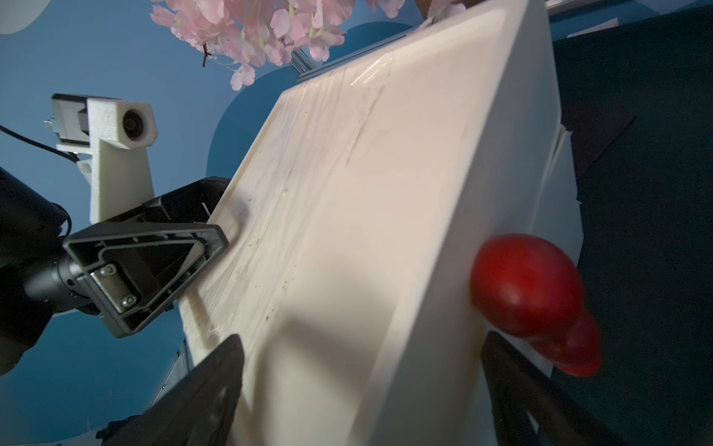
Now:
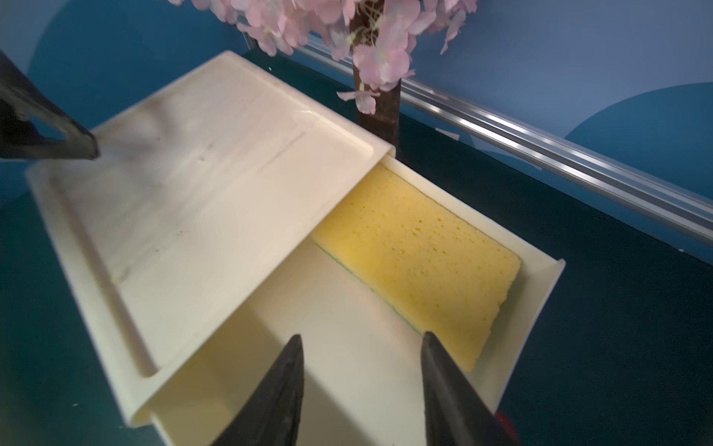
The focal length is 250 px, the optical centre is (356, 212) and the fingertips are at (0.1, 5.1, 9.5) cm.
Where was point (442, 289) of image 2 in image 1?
out of view
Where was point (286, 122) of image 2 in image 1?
[357, 95]
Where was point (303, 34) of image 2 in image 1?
[344, 4]
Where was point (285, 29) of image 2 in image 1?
[324, 14]
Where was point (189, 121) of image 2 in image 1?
[269, 168]
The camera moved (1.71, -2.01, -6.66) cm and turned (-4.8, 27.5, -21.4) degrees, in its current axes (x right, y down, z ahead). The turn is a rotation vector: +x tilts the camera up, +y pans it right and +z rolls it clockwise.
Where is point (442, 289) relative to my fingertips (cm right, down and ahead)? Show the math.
Match in image 1: out of view, so can't triangulate
Depth by eye ≈ 16.8 cm
Right of the camera ≈ 5.8 cm
Down from the camera ≈ 4.8 cm
From the fingertips = (right, down, depth) - fingertips = (5.8, 4.8, 16.8) - (0.1, 5.1, 9.5) = (5.7, -0.3, 7.3) cm
Between the fingers? no
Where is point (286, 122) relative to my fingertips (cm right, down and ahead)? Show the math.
Match in image 1: (357, 95)
Lens distortion: small
Corrected for the turn = (357, 95) rotated by (4.8, -27.5, 21.4) degrees = (283, 44)
Disparity in y = 44 - 122 = -78 px
Pixels from centre = 44 - 212 = -168 px
Depth = (focal length · move down - pixels from centre · move ahead) / disparity = (250 · (-2.01) - (-168) · (-6.66)) / (-78) = (-502.5 - 1118.88) / (-78) = -1621.38 / (-78) = 20.8 cm
Right of the camera ≈ -5.8 cm
Down from the camera ≈ -7.0 cm
From the fingertips = (right, down, depth) - fingertips = (-5.8, -7.0, 20.8) - (0.1, 5.1, 9.5) = (-5.9, -12.1, 11.3) cm
Between the fingers? no
